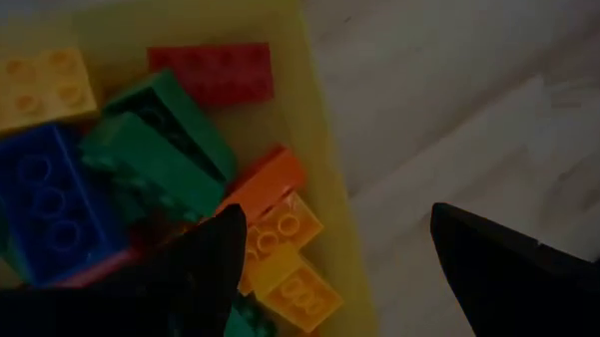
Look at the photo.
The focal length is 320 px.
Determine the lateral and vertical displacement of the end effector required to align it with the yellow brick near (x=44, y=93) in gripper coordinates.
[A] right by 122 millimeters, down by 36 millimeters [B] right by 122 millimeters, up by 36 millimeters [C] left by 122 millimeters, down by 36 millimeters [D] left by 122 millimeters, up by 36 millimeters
[D]
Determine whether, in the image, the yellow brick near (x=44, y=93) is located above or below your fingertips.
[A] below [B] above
[B]
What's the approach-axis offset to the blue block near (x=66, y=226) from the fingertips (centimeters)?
1.9 centimeters
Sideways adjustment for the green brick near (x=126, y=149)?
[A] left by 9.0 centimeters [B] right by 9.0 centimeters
[A]
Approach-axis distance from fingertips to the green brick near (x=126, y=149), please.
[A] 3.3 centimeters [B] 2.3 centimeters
[A]
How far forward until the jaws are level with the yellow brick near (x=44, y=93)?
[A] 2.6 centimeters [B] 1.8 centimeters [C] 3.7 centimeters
[C]
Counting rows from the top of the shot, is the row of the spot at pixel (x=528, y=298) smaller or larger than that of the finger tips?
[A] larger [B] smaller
[A]
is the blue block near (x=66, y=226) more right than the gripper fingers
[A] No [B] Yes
[A]
